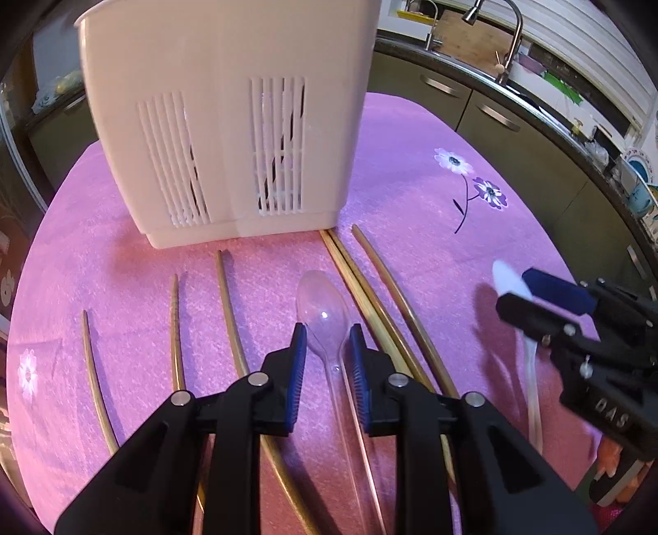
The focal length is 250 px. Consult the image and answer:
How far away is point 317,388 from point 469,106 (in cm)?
78.2

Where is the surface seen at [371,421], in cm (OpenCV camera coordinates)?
(1.3, 4.6, 6.6)

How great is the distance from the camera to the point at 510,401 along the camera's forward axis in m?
0.115

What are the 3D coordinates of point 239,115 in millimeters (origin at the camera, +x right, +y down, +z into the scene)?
(-38, -67, 90)

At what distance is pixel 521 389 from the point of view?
0.120 meters

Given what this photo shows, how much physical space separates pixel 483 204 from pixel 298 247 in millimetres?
193

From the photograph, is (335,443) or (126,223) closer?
(335,443)

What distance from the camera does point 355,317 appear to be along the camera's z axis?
13.9cm

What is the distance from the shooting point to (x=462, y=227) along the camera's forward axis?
19.1cm

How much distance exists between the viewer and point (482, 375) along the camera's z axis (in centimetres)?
12.5

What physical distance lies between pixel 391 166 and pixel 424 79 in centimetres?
62.7

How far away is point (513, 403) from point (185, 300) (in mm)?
217

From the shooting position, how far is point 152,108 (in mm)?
73

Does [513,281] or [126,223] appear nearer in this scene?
[513,281]

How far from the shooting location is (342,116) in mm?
101

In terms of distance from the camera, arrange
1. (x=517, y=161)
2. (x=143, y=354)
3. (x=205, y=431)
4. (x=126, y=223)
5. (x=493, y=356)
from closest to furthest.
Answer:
1. (x=205, y=431)
2. (x=143, y=354)
3. (x=493, y=356)
4. (x=126, y=223)
5. (x=517, y=161)

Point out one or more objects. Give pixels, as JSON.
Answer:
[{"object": "clear spoon", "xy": [322, 317]}]

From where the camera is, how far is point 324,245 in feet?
0.535
